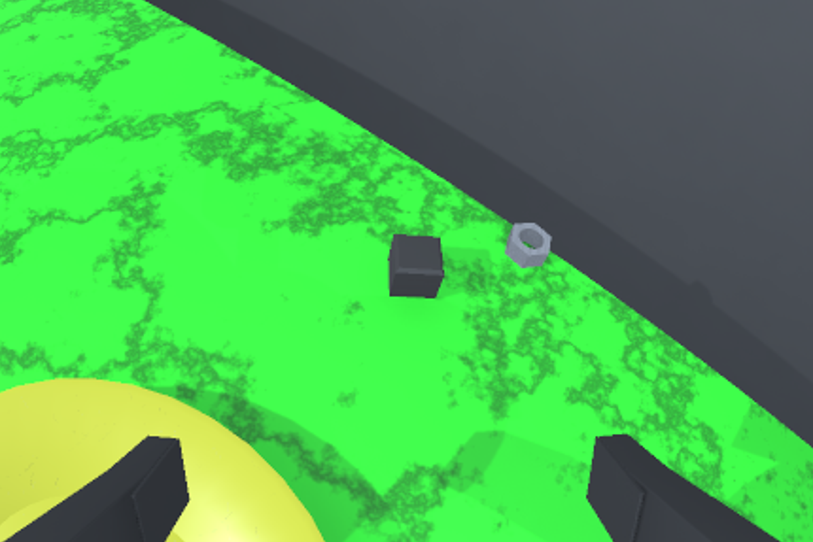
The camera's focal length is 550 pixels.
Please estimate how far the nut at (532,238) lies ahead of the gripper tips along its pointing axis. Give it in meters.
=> Roughly 0.15 meters.
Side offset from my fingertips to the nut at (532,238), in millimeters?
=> Right 71 millimeters.
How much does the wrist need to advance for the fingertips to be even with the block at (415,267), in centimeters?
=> Roughly 11 centimeters.
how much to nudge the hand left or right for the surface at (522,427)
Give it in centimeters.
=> Right 5 centimeters.
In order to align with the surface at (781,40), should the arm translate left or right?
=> Right.
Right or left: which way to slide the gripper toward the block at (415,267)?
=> Right.
